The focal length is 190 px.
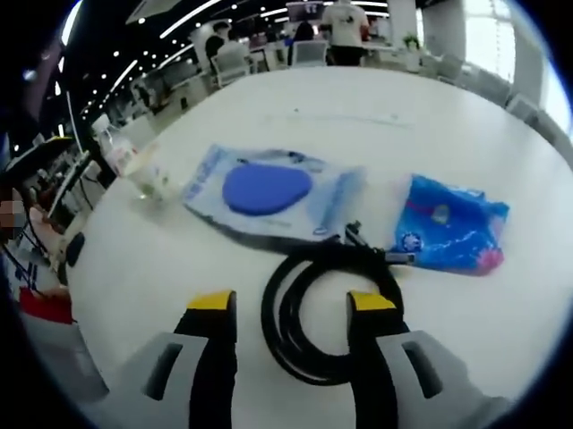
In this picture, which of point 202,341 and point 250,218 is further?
point 250,218

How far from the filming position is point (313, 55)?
1.661m

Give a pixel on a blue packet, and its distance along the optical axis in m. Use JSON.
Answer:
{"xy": [452, 225], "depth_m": 0.125}

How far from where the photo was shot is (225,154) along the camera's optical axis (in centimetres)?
25.3

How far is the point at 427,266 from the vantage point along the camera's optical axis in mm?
124

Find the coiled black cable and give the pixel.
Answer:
(333,308)

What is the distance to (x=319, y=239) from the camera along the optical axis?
0.140 metres

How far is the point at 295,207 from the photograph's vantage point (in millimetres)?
179

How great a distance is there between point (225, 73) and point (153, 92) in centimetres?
300.9

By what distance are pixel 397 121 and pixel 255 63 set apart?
120.78 inches

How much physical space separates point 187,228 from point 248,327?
13.7cm

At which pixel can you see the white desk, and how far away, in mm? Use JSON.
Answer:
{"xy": [179, 286], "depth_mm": 156}

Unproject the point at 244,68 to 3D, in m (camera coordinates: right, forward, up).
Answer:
(-0.645, 2.083, 2.025)

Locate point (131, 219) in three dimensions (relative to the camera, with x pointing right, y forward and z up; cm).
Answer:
(-27.5, 24.4, -1.5)

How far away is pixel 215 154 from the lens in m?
0.247

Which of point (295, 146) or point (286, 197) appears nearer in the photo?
point (286, 197)

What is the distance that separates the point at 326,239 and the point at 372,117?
271 mm

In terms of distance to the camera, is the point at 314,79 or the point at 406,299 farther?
the point at 314,79

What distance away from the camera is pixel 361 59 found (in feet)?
5.661

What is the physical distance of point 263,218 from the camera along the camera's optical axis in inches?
6.92
